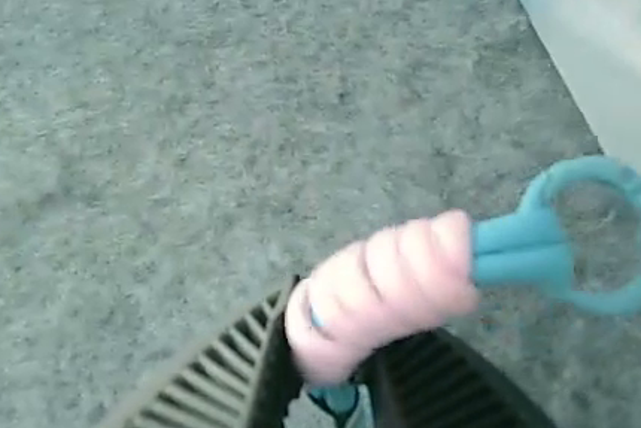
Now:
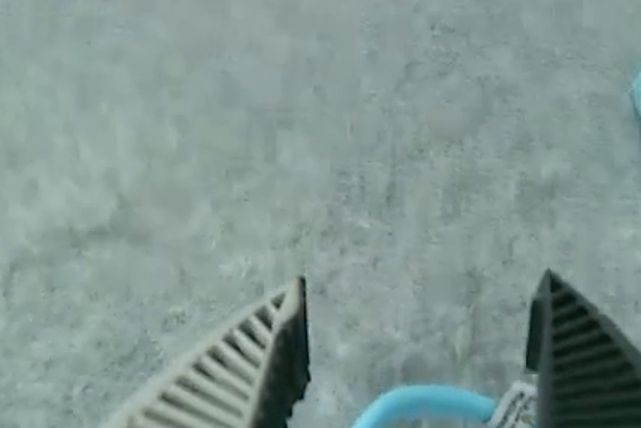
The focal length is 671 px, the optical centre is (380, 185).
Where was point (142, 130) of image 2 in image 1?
[70, 85]
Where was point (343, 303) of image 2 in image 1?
[313, 217]
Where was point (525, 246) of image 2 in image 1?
[492, 115]
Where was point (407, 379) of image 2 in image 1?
hidden
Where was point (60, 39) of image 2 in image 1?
out of view
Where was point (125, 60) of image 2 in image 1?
[37, 14]
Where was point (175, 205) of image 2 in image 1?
[121, 155]
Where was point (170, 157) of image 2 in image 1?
[106, 106]
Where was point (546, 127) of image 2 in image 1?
out of view
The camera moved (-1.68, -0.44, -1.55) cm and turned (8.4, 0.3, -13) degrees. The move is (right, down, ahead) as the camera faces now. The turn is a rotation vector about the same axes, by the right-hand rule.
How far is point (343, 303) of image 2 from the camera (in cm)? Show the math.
In image 1: (313, 217)
Lens distortion: small
Without the rotation = (313, 217) rotated by (-8.4, -0.3, 13) degrees = (292, 299)
Shift in x = 292 - 343 = -51 px
Pixels from centre = 292 - 380 = -88 px
Depth = (focal length * move right - pixels from centre * move ahead) / shift = (671 * (-1.68) - (-88) * (-1.55)) / (-51) = (-1127.28 - 136.4) / (-51) = -1263.68 / (-51) = 24.8 cm
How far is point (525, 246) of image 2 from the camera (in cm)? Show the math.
In image 1: (492, 115)
Lens distortion: small
Without the rotation = (492, 115) rotated by (-8.4, -0.3, 13) degrees = (490, 239)
Shift in x = 490 - 525 = -35 px
Pixels from centre = 490 - 380 = 110 px
Depth = (focal length * move right - pixels from centre * move ahead) / shift = (671 * (-1.68) - 110 * (-1.55)) / (-35) = (-1127.28 - (-170.5)) / (-35) = -956.78 / (-35) = 27.3 cm
